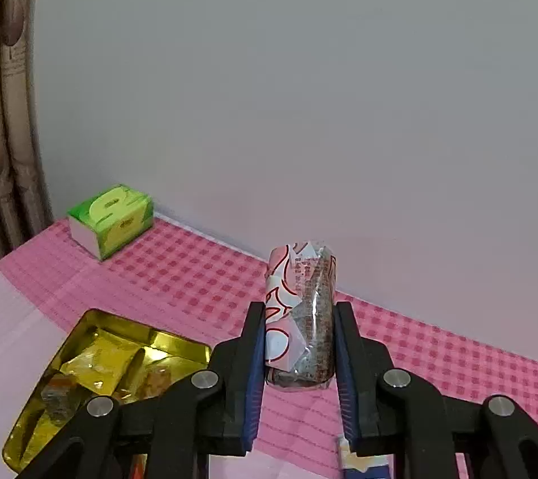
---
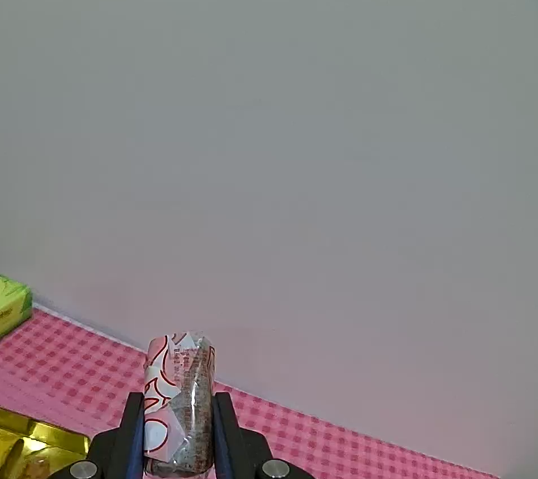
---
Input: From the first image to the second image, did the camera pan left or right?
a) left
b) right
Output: b)
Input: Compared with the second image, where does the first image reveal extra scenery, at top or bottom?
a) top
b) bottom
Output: b)
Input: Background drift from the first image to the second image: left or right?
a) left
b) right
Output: a)
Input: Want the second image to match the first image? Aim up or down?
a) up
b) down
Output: b)
